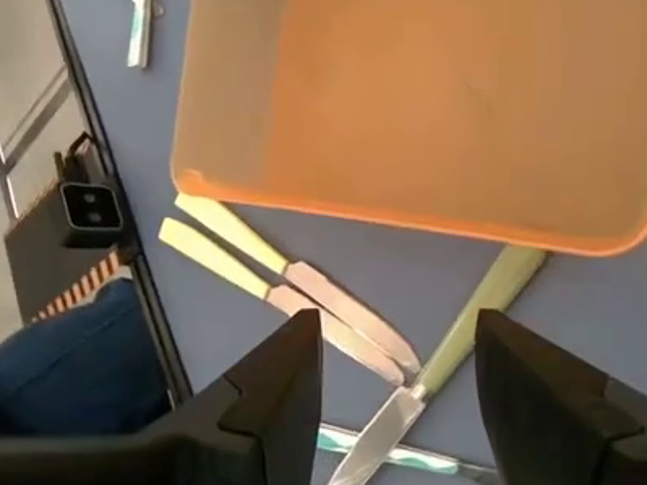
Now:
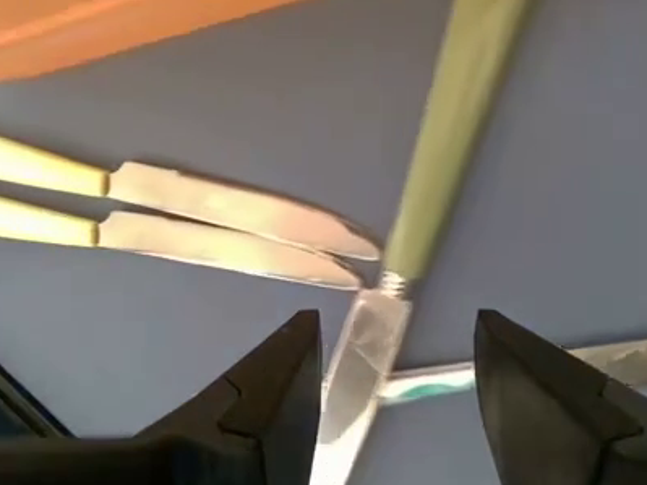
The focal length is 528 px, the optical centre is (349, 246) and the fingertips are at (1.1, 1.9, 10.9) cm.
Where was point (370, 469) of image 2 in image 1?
out of view
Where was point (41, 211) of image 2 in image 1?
[245, 269]
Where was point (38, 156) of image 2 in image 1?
[258, 240]
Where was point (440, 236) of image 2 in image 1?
[454, 374]
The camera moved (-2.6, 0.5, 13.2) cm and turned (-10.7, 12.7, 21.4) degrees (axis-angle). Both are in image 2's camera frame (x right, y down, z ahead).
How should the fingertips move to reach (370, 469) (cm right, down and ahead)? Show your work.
Same point in image 1: out of view, so can't triangulate
Depth ≈ 21.0 cm
Right of the camera = (x - centre x) * depth / focal length = (370 - 349) * 21.0 / 528 = 0.8 cm
Down from the camera = (y - centre y) * depth / focal length = (469 - 246) * 21.0 / 528 = 8.9 cm
From the fingertips = (right, down, depth) - fingertips = (0.8, 8.9, 21.0) - (1.1, 1.9, 10.9) = (-0.3, 7.0, 10.1) cm
Would the fingertips close on that exact spot? no
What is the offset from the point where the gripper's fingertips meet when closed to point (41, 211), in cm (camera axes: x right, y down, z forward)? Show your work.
Same point in image 1: (245, 269)
Lens distortion: small
With the camera's turn undone = (245, 269) rotated by (10.7, -12.7, -21.4) degrees = (116, 232)
Shift in x = 116 - 41 = 75 px
Pixels from centre = 116 - 349 = -233 px
Depth = (focal length * move right - pixels from centre * move ahead) / shift = (528 * (-2.6) - (-233) * 13.2) / 75 = (-1372.8 - (-3075.6)) / 75 = 1702.8 / 75 = 22.7 cm
Right of the camera = (x - centre x) * depth / focal length = (41 - 349) * 22.7 / 528 = -13.2 cm
Down from the camera = (y - centre y) * depth / focal length = (211 - 246) * 22.7 / 528 = -1.5 cm
From the fingertips = (right, down, depth) - fingertips = (-13.2, -1.5, 22.7) - (1.1, 1.9, 10.9) = (-14.3, -3.4, 11.8) cm
Would the fingertips close on that exact spot? no
